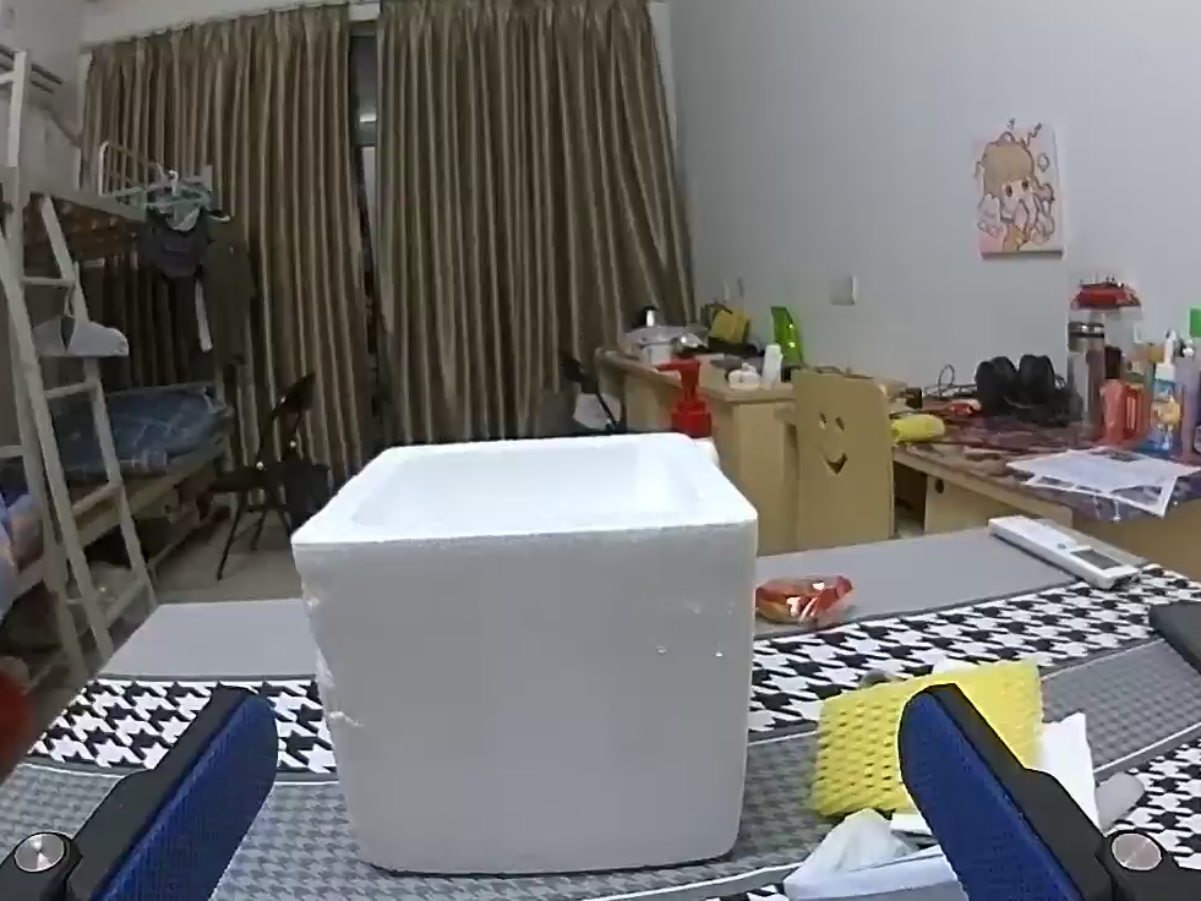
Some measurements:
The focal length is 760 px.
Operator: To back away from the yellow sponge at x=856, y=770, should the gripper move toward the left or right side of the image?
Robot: Left
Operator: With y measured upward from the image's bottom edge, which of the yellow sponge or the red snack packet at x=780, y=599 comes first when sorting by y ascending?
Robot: The yellow sponge
